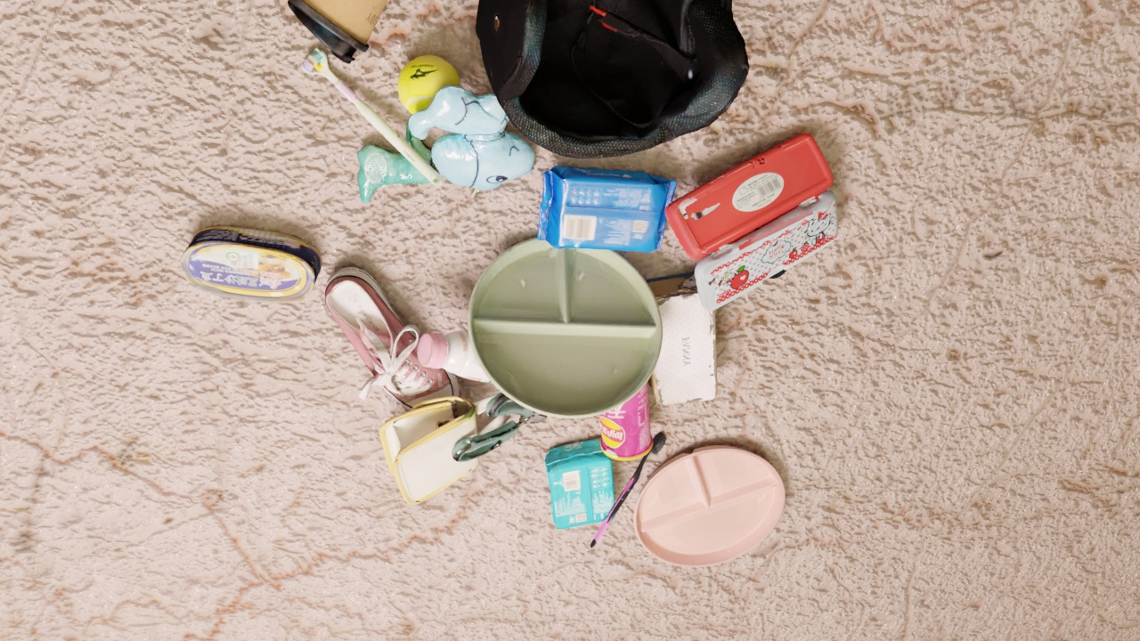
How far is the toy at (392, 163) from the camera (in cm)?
91.4
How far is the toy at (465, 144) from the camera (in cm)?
88.3
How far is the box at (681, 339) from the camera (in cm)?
105.7
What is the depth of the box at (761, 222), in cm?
96.3
